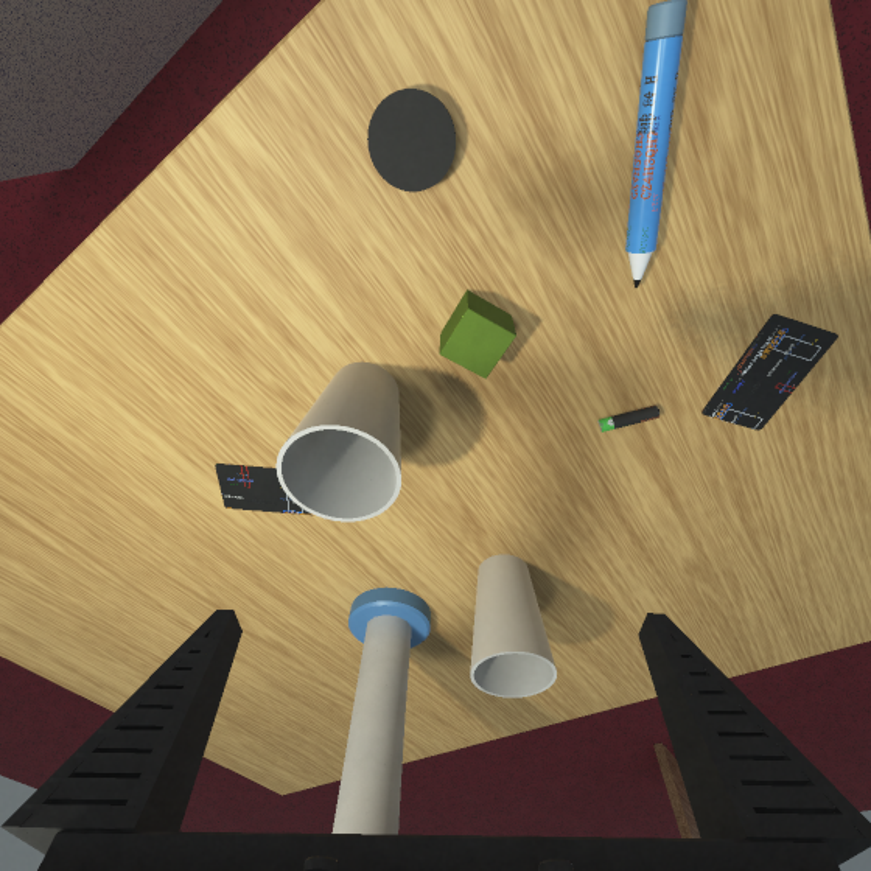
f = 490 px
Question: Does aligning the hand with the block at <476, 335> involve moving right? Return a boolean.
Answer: true

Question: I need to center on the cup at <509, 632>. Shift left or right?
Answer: Right for the cup at <509, 632>.

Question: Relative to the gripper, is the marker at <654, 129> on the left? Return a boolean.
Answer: false

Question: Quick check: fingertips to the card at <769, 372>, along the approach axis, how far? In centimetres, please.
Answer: Something like 25.2 cm.

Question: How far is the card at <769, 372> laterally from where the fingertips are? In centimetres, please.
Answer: Just about 24.3 cm to the right.

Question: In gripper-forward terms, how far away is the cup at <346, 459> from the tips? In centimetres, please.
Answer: Around 20.9 cm to go.

